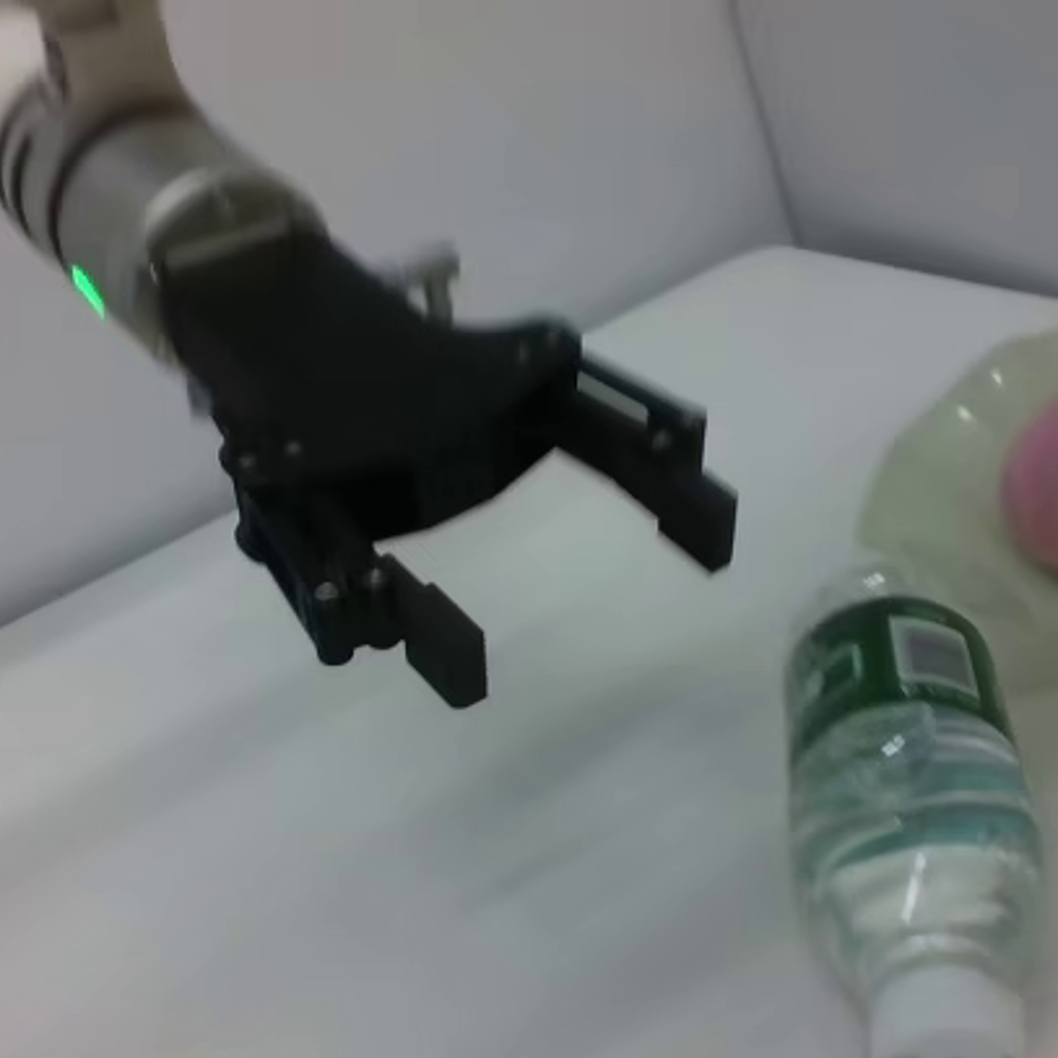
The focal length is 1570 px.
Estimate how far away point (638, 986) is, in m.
0.430
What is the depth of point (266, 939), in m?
0.512
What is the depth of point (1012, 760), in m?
0.389
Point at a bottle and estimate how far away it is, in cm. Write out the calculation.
Location: (916, 781)
Edge pixels: (792, 864), (1044, 858)
Size in pixels = sqrt((1044 - 792)^2 + (864 - 858)^2) = 252 px
Physical size: about 5.8 cm
Depth = focal length * physical size / size in pixels = 1570 * 5.8 / 252 = 36.1 cm
